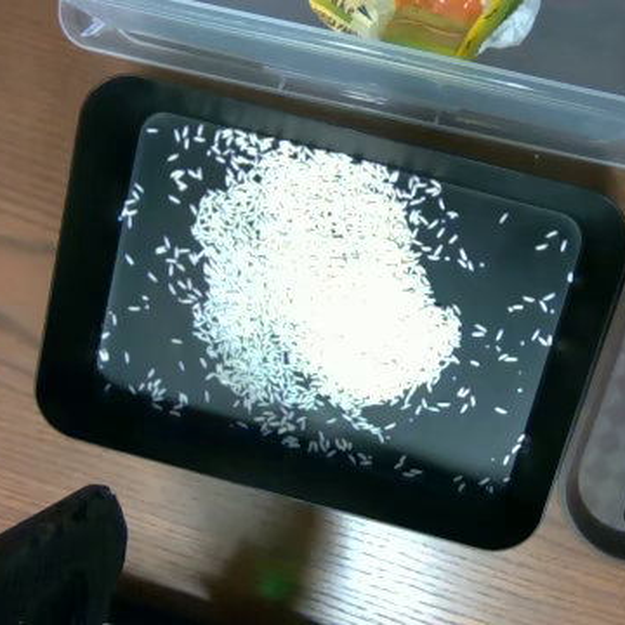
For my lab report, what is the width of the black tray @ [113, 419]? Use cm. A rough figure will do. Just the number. 20
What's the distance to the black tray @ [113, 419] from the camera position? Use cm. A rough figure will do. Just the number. 33
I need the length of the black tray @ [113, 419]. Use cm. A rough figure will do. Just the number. 28
